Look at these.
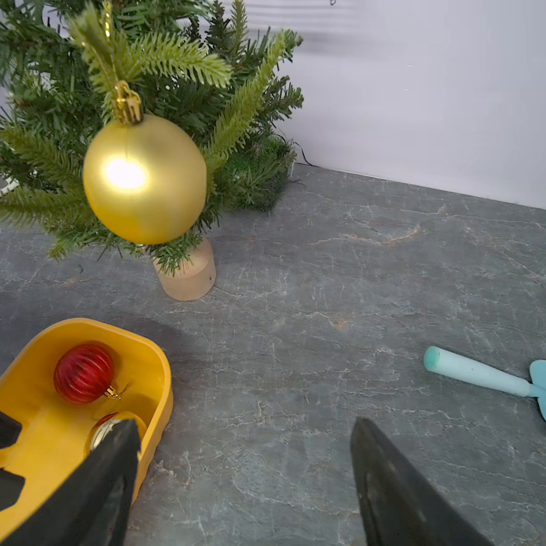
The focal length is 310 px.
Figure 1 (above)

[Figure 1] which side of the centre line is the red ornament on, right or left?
Left.
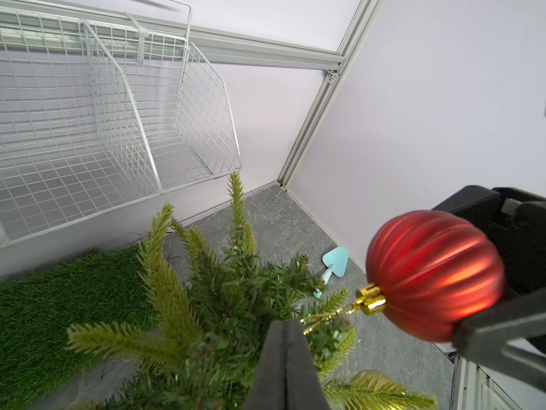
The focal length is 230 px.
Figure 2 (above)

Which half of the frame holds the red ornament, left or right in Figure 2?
Right.
